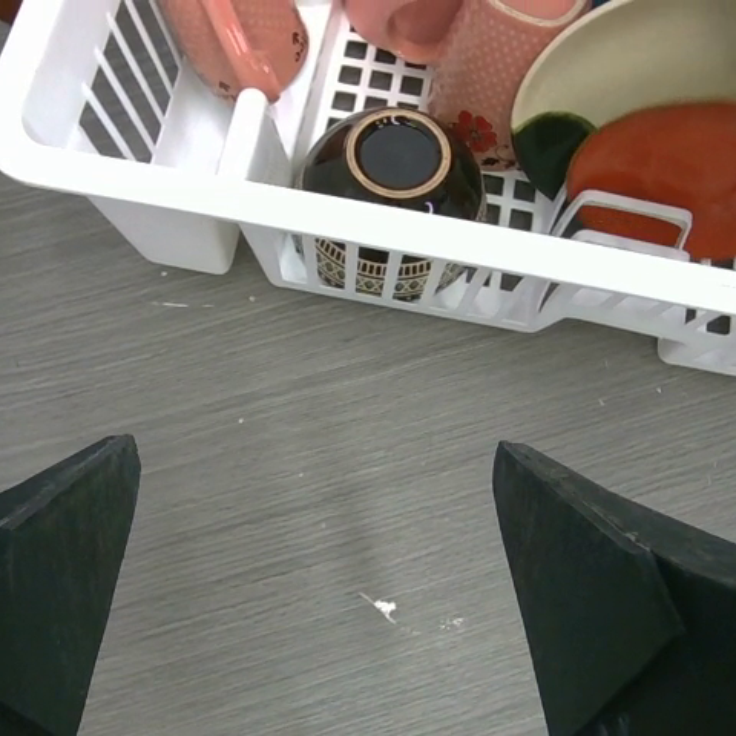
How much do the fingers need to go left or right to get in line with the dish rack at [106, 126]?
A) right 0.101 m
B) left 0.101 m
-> B
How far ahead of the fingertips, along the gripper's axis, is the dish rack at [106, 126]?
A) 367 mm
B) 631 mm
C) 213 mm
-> C
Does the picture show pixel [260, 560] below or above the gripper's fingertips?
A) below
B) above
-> A
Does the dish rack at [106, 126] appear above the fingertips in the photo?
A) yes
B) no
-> A
